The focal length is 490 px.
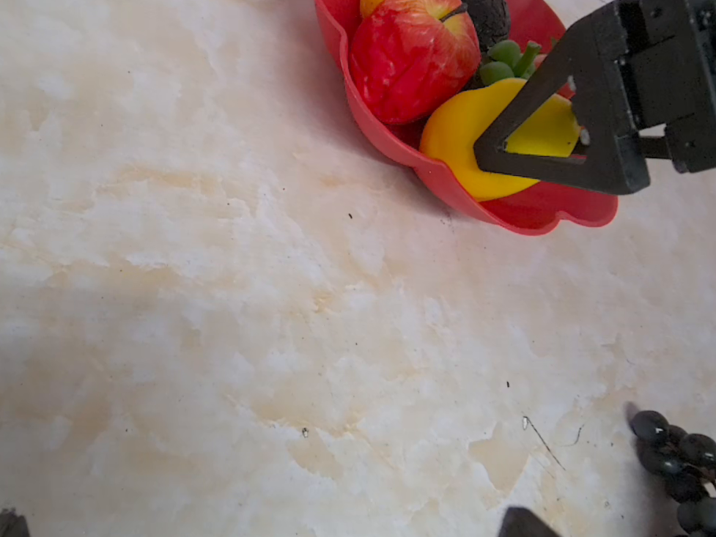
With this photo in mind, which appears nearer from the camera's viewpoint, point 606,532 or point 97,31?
point 97,31

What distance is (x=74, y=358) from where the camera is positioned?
176mm

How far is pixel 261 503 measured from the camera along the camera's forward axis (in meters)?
0.200

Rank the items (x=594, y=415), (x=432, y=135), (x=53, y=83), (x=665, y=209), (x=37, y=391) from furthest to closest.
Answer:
1. (x=665, y=209)
2. (x=594, y=415)
3. (x=432, y=135)
4. (x=53, y=83)
5. (x=37, y=391)

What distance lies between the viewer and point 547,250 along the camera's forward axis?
38.8 cm

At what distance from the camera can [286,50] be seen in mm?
314

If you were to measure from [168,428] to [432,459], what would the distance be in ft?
0.441

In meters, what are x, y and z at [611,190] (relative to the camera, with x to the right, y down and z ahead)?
(0.098, -0.030, 0.223)

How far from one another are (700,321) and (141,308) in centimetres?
45.1

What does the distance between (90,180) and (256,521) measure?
157 millimetres

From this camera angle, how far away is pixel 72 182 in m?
0.200

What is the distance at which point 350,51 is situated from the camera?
308 mm

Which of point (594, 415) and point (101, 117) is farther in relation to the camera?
point (594, 415)

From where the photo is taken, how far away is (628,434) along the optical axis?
35.4 cm

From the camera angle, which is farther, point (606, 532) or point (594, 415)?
point (594, 415)

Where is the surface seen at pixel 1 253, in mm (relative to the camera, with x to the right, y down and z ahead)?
(-143, -6, 173)

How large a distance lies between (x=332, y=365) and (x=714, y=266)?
432 mm

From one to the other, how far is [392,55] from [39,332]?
231 millimetres

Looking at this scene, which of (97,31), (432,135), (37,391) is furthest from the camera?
(432,135)

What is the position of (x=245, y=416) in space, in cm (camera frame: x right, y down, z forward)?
(-5.0, 6.0, 21.0)

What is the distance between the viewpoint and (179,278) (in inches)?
8.45

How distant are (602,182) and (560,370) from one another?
0.152 m

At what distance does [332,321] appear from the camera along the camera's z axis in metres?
0.255
